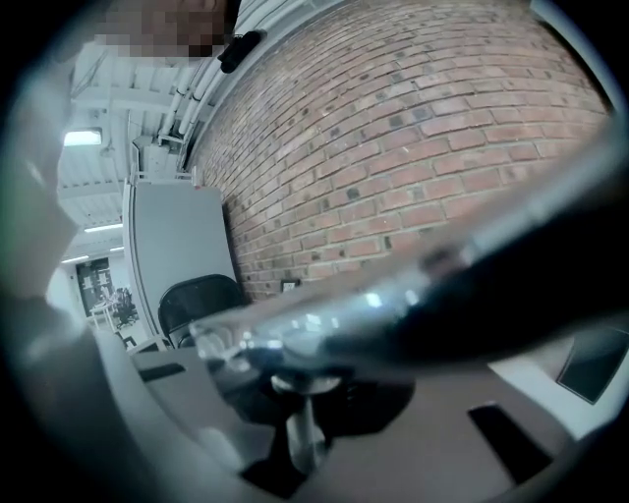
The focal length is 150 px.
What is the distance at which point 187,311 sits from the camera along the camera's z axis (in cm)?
53.6

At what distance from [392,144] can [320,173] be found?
10.00 inches

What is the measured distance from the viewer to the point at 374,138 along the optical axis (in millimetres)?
376

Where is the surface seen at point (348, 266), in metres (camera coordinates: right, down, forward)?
(0.103, 0.053, 0.498)

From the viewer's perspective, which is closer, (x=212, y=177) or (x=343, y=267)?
(x=343, y=267)

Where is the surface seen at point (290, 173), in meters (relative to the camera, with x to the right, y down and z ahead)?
(-0.115, -0.323, 0.569)

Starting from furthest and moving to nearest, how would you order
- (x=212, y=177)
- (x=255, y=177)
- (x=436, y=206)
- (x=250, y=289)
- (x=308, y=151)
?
(x=212, y=177)
(x=250, y=289)
(x=255, y=177)
(x=308, y=151)
(x=436, y=206)

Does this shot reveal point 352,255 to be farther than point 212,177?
No

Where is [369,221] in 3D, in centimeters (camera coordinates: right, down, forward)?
(15.5, -9.0, 43.5)

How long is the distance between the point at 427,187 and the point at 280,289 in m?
0.68

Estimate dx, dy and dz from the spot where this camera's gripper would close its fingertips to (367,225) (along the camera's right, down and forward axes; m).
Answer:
(0.157, -0.132, 0.333)

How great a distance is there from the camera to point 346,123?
410mm

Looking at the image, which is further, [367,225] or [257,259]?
[257,259]

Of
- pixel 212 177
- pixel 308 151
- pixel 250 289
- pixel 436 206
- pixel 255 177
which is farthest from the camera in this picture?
pixel 212 177

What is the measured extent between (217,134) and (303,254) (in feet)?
4.40

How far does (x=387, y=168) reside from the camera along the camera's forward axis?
1.237ft

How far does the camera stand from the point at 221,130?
2.915ft

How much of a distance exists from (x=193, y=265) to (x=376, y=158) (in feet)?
3.02

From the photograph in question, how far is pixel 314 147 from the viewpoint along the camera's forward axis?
1.607 ft

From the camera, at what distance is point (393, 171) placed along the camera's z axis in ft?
1.22

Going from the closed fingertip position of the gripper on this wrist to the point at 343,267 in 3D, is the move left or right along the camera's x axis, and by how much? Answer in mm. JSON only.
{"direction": "right", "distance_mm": 95}

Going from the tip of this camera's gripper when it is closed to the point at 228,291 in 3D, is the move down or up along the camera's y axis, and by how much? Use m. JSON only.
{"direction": "down", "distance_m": 0.164}

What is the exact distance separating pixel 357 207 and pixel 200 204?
2.733 feet

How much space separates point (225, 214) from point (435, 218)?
115.4cm

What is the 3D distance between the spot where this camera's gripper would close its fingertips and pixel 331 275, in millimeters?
438

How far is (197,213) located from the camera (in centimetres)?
67.2

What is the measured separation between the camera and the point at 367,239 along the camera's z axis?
0.45 metres
